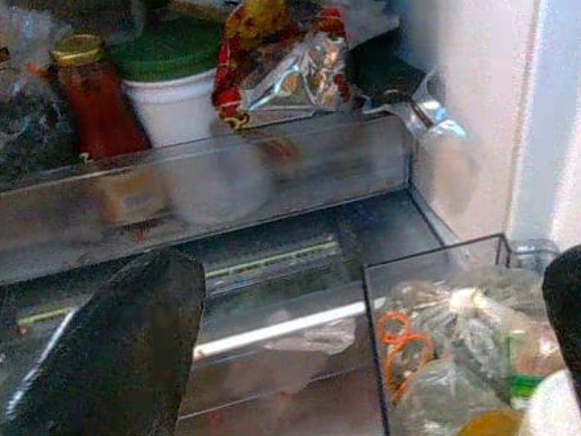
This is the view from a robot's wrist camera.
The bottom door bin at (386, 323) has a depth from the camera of 267 mm.
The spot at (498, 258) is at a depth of 279 mm.
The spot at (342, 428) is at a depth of 540 mm.
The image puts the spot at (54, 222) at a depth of 461 mm.
